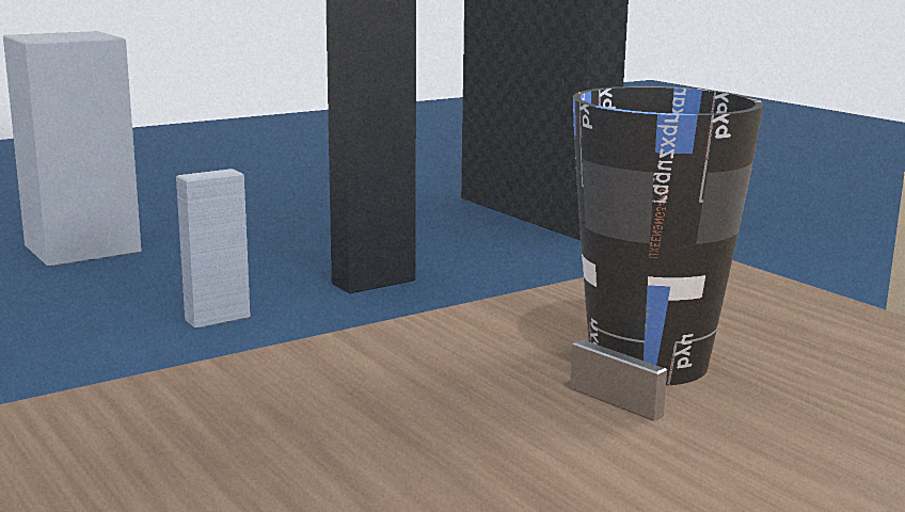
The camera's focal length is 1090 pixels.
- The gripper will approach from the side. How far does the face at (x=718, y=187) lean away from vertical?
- About 6°.
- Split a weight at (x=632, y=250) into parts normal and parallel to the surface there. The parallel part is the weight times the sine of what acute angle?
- About 83°.
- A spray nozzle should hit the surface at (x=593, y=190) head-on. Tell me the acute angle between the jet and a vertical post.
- About 84°.
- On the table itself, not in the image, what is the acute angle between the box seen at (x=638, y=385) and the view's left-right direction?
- About 46°.
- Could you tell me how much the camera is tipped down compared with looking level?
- About 17°.
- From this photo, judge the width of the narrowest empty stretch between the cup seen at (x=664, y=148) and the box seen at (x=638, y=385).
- About 0.017 m.
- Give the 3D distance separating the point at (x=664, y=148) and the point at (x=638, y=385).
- About 0.117 m.
